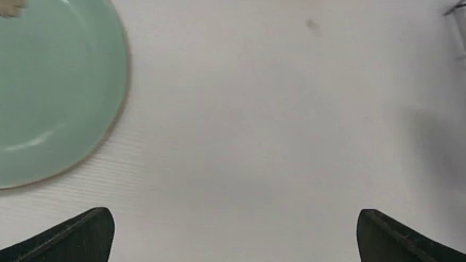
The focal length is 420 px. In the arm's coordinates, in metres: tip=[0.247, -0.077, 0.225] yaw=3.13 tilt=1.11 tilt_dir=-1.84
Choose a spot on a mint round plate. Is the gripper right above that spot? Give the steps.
Mint round plate: pixel (22, 77)
Going straight down, the gripper lands at: (123, 226)
Offset right in the picture ~ -0.083 m
Offset up in the picture ~ 0.112 m
Picture right, in the arm's axes = (cos(yaw), sin(yaw)) = (cos(3.13), sin(3.13)) = (-1.000, 0.012)
Picture up, in the arm's axes = (-sin(yaw), cos(yaw)) = (-0.012, -1.000)
Move = offset right * picture right + offset up * picture up = -0.083 * (-1.000, 0.012) + 0.112 * (-0.012, -1.000) = (0.082, -0.113) m
Goal = tip + move = (0.247, -0.077) + (0.082, -0.113) = (0.329, -0.190) m
Length of the move = sqrt(0.082**2 + (-0.113)**2) = 0.140 m
Lined up (within 0.02 m)? 0.140 >= 0.02, so no
